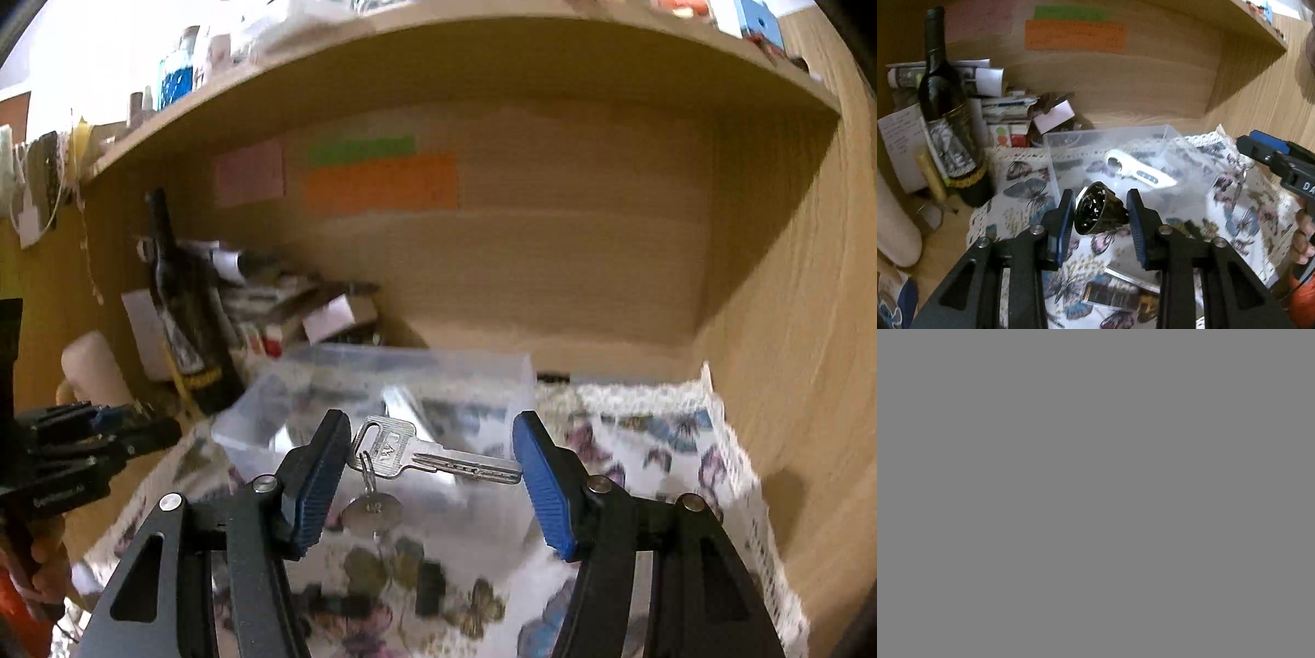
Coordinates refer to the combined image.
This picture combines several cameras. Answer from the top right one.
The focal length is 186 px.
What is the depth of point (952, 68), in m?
0.155
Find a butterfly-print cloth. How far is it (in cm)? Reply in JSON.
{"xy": [1237, 219], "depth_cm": 26.0}
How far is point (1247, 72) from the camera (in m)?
0.345
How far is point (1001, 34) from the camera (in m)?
0.266
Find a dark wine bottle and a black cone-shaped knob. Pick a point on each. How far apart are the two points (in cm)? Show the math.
Dark wine bottle: pixel (948, 122), depth ≈ 15.8 cm
Black cone-shaped knob: pixel (1098, 212), depth ≈ 10.9 cm
Gap in the image plane ≈ 18.8 cm
Depth gap = 15.8 − 10.9 = 4.9 cm
Straight-line distance = √(gap in the image plane² + depth gap²) = √(18.8² + 4.9²) = 19.4 cm
